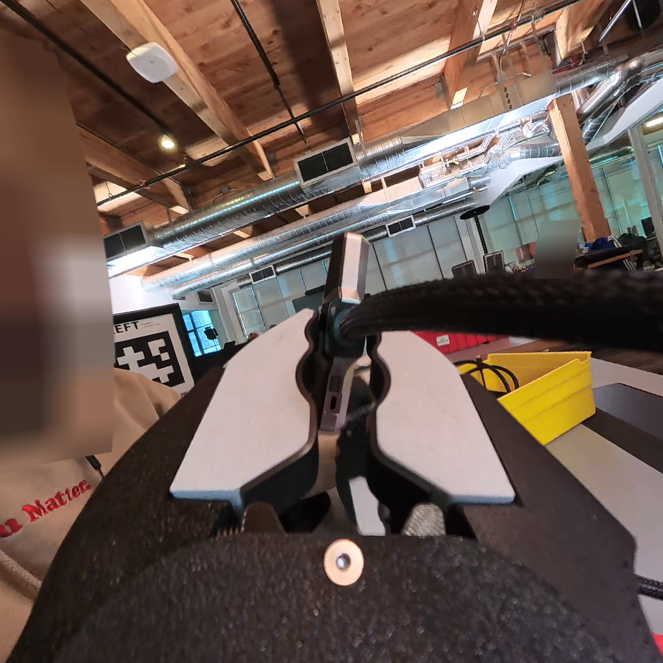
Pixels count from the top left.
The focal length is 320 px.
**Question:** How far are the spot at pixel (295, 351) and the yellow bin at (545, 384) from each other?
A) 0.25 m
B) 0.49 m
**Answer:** B

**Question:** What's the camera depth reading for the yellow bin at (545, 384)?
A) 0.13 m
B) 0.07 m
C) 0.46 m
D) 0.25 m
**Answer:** C

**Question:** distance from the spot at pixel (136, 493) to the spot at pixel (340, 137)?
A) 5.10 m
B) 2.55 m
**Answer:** A

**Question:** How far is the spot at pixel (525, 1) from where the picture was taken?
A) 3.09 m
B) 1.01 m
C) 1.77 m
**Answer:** A

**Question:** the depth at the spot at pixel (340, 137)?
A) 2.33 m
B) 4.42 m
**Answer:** B

